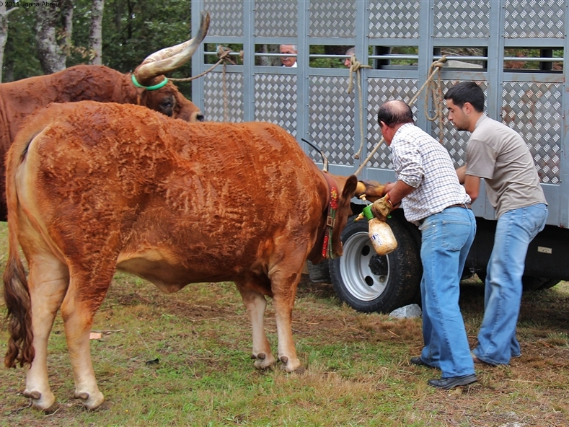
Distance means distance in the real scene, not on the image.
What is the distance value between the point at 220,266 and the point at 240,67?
337 centimetres

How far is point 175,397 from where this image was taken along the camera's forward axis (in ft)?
16.4

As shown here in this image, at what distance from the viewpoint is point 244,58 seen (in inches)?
312

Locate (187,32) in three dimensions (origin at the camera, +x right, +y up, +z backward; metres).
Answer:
(-1.88, 3.52, -15.01)

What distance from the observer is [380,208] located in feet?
17.2

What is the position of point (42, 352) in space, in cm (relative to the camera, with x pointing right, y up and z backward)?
(-147, -85, -470)

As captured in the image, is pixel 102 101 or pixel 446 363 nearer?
pixel 446 363

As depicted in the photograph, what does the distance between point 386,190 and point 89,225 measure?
87.1 inches

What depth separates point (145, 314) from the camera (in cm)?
713

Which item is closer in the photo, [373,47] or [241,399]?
[241,399]

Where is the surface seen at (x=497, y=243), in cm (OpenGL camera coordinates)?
(152, -21, -549)

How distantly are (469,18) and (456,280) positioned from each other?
2327 mm

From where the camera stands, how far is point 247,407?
4817mm

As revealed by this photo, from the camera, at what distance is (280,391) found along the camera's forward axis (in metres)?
5.07

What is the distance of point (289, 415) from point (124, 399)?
111 centimetres

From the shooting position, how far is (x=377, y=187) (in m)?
5.79

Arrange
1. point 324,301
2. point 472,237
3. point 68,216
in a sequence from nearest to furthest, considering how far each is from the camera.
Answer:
1. point 68,216
2. point 472,237
3. point 324,301

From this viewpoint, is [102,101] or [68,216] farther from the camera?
[102,101]

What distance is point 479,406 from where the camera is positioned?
4.82m

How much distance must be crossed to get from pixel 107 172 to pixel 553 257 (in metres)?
3.63

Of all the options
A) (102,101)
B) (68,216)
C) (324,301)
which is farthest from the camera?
(324,301)

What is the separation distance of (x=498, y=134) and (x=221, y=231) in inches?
80.6

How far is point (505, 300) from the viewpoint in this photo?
545 centimetres
